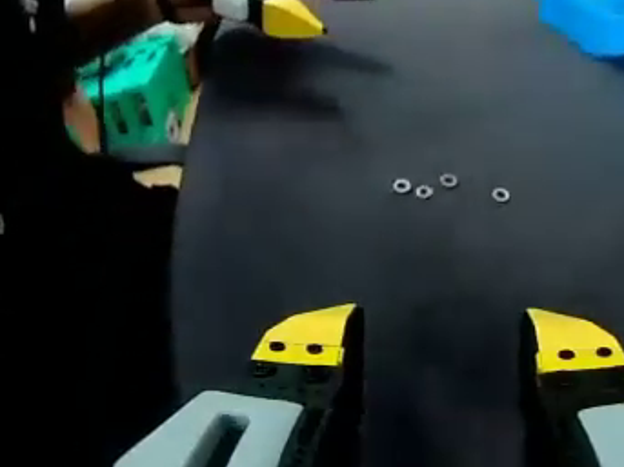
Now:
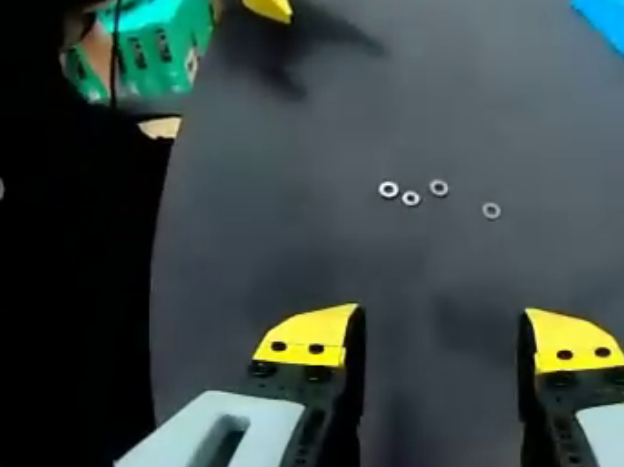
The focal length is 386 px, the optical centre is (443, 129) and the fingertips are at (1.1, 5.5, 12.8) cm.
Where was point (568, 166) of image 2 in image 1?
[563, 153]
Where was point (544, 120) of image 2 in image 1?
[534, 118]
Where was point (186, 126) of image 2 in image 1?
[191, 157]
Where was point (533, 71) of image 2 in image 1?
[516, 79]
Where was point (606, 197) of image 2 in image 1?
[603, 176]
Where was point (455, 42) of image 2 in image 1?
[440, 61]
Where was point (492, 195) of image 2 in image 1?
[500, 181]
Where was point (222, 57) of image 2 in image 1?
[222, 91]
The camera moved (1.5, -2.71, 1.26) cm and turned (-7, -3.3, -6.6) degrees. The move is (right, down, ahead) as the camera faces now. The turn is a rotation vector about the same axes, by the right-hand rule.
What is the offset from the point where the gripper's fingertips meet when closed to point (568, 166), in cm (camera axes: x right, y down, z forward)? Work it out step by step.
Match in image 1: (563, 153)
Lens distortion: small
With the camera's turn undone = (563, 153) rotated by (7, 3.3, 6.6) degrees = (587, 121)
Shift in y = 121 - 166 = -45 px
Pixels from centre = 121 - 129 = -8 px
Depth = (focal length * move down - pixels from centre * move ahead) / shift = (386 * (-2.71) - (-8) * 1.26) / (-45) = (-1046.06 - (-10.08)) / (-45) = -1035.98 / (-45) = 23.0 cm
Right of the camera: about 7.8 cm
Down from the camera: about 2.3 cm
From the fingertips = (right, down, depth) - fingertips = (7.8, 2.3, 23.0) - (1.1, 5.5, 12.8) = (6.7, -3.2, 10.2) cm
Between the fingers? no
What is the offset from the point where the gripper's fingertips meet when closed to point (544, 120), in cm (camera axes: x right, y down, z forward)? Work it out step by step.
Match in image 1: (534, 118)
Lens distortion: small
With the camera's turn undone = (534, 118) rotated by (7, 3.3, 6.6) degrees = (562, 82)
Shift in y = 82 - 120 = -38 px
Pixels from centre = 82 - 129 = -47 px
Depth = (focal length * move down - pixels from centre * move ahead) / shift = (386 * (-2.71) - (-47) * 1.26) / (-38) = (-1046.06 - (-59.22)) / (-38) = -986.84 / (-38) = 26.0 cm
Right of the camera: about 7.0 cm
Down from the camera: about -0.6 cm
From the fingertips = (right, down, depth) - fingertips = (7.0, -0.6, 26.0) - (1.1, 5.5, 12.8) = (5.9, -6.1, 13.2) cm
Between the fingers? no
